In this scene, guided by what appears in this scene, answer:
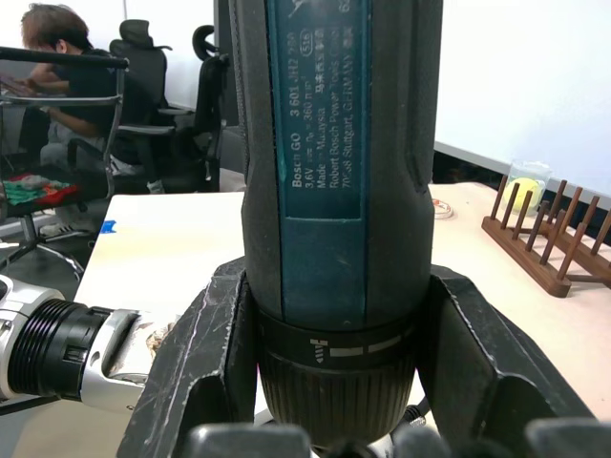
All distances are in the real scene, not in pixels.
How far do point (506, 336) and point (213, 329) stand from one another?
0.048m

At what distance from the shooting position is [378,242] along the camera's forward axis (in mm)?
63

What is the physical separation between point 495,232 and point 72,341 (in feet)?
1.889

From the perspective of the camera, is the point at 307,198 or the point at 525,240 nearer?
the point at 307,198

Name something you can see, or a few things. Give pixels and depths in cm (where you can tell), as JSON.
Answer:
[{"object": "seated person", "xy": [57, 48]}, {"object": "electric screwdriver", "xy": [329, 191], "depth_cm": 6.1}]

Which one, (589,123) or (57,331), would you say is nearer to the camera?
(57,331)

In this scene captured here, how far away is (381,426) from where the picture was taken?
7.8 cm

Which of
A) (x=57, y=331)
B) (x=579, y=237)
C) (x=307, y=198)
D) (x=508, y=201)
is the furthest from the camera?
(x=508, y=201)

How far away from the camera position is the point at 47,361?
209 millimetres

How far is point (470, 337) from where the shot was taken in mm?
61

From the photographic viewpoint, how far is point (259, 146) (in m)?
0.063

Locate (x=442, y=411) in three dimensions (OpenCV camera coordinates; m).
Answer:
(0.027, 0.036, 0.073)

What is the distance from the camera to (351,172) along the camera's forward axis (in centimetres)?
6.0

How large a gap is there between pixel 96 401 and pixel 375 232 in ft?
0.732

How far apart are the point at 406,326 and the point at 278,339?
25 mm

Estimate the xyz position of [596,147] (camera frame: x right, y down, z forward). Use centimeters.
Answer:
(56.0, -15.1, 71.7)

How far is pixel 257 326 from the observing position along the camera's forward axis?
0.078 metres

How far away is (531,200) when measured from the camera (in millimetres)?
651
